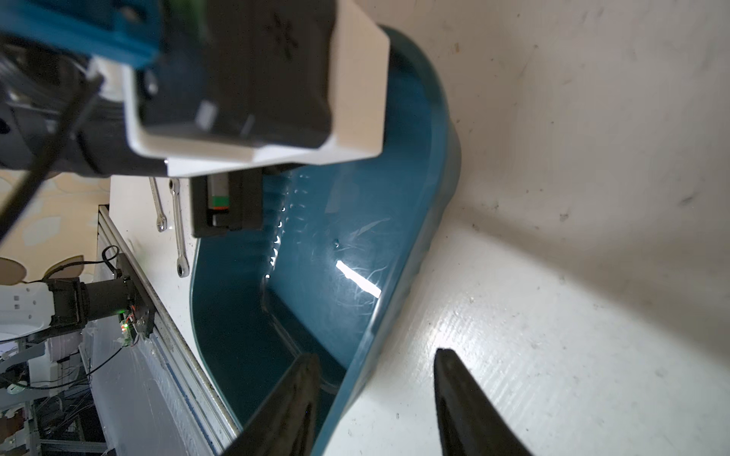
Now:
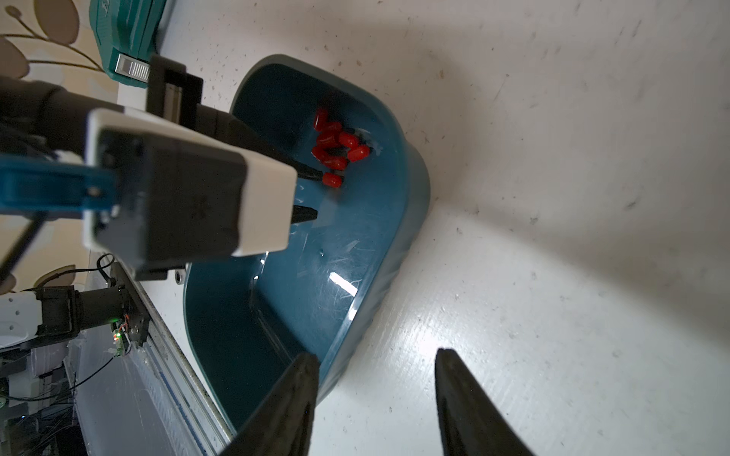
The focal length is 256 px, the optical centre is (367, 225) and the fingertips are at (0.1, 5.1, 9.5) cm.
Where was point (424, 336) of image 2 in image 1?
[435, 341]
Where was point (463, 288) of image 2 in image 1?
[479, 292]
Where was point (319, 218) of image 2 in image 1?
[330, 202]
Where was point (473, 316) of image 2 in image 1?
[489, 322]
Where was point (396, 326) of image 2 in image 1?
[408, 330]
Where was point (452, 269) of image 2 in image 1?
[467, 270]
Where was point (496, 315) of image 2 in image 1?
[516, 322]
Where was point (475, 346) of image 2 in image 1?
[491, 354]
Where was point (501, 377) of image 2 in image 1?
[521, 389]
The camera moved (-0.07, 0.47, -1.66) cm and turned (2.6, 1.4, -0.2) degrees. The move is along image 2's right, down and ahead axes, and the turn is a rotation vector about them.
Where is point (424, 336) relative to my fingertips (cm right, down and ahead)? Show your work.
Same point in image 1: (435, 341)
Lens distortion: small
Without the rotation = (435, 341) rotated by (-2.6, -1.4, 0.2) degrees = (429, 355)
Parallax in y = 355 - 336 = 19 px
Pixels from centre = 355 - 225 = 130 px
Depth = (focal length * move down - pixels from centre * move ahead) / parallax = (256 * 0.47 - 130 * (-1.66)) / 19 = (120.32 - (-215.8)) / 19 = 336.12 / 19 = 17.7 cm
Right of the camera ≈ 4.0 cm
Down from the camera ≈ 7.2 cm
Offset = (right, down, depth) - fingertips = (4.0, 7.2, 17.7) - (0.1, 5.1, 9.5) = (3.9, 2.1, 8.2) cm
Between the fingers? no
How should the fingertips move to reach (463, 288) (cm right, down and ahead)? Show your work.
Same point in image 1: (479, 292)
Lens distortion: small
Without the rotation = (479, 292) rotated by (-2.6, -1.4, 0.2) degrees = (473, 304)
Parallax in y = 304 - 288 = 16 px
Pixels from centre = 304 - 225 = 79 px
Depth = (focal length * move down - pixels from centre * move ahead) / parallax = (256 * 0.47 - 79 * (-1.66)) / 16 = (120.32 - (-131.14)) / 16 = 251.46 / 16 = 15.7 cm
Right of the camera ≈ 5.9 cm
Down from the camera ≈ 3.7 cm
Offset = (right, down, depth) - fingertips = (5.9, 3.7, 15.7) - (0.1, 5.1, 9.5) = (5.8, -1.4, 6.2) cm
Between the fingers? no
